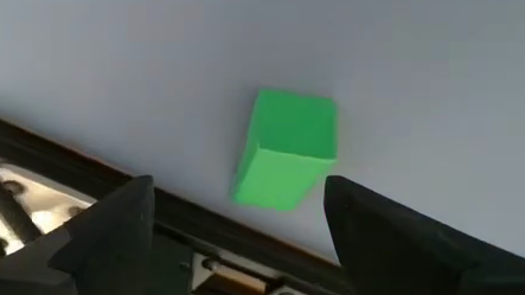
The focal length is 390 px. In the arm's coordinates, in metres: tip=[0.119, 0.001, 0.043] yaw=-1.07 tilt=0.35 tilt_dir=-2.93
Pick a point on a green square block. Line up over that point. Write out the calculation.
Green square block: pixel (290, 149)
Going straight down, the gripper lands at: (245, 87)
Gap right in the image ≈ 0.017 m
Gap up in the image ≈ -0.013 m
Image right, in the arm's axes = (cos(yaw), sin(yaw)) = (cos(-1.07), sin(-1.07)) = (0.480, -0.877)
Image up, in the arm's axes = (-sin(yaw), cos(yaw)) = (0.877, 0.480)
Move = gap right × image right + gap up × image up = 0.017 × (0.480, -0.877) + (-0.013) × (0.877, 0.480) = (-0.003, -0.021) m
New position = tip + move = (0.119, 0.001) + (-0.003, -0.021) = (0.116, -0.020) m
Length of the move = √((-0.003)² + (-0.021)²) = 0.021 m
Lined up to begin with (within 0.02 m)? 0.021 ≥ 0.02, so no
